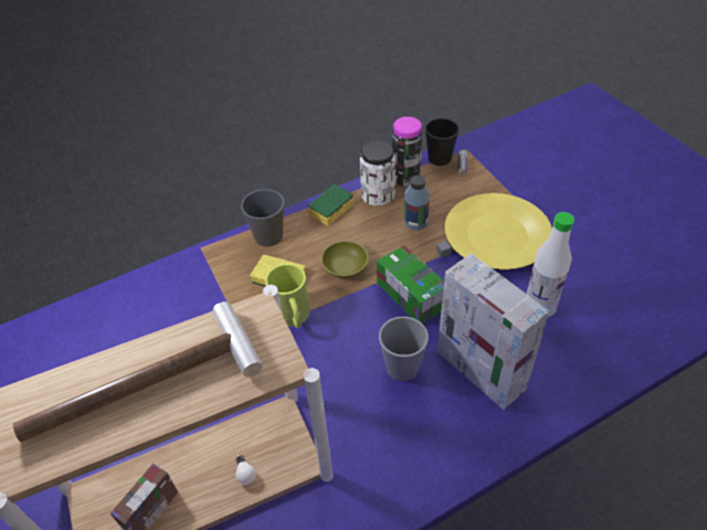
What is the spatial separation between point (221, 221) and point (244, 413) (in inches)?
64.70

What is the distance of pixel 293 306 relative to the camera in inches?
46.93

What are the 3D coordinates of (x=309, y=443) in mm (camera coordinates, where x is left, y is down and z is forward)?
(70, 289, 1090)

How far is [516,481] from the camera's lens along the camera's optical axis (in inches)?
75.77

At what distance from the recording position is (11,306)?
242.7 cm

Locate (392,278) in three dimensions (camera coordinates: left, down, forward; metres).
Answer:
(-0.074, 0.026, 1.256)

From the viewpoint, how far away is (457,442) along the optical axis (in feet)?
3.605

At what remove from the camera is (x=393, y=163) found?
55.46 inches

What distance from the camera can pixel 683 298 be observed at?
4.193ft

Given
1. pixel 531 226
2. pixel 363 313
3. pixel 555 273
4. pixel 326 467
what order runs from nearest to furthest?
pixel 326 467 → pixel 555 273 → pixel 363 313 → pixel 531 226

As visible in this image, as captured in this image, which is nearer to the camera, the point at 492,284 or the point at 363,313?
the point at 492,284

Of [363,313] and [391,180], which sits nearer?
[363,313]

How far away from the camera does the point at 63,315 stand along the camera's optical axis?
1305 mm

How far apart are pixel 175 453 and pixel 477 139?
3.278ft

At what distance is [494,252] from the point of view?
1.367m

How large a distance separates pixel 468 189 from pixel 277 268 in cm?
50.7

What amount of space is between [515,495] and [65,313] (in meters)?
1.302
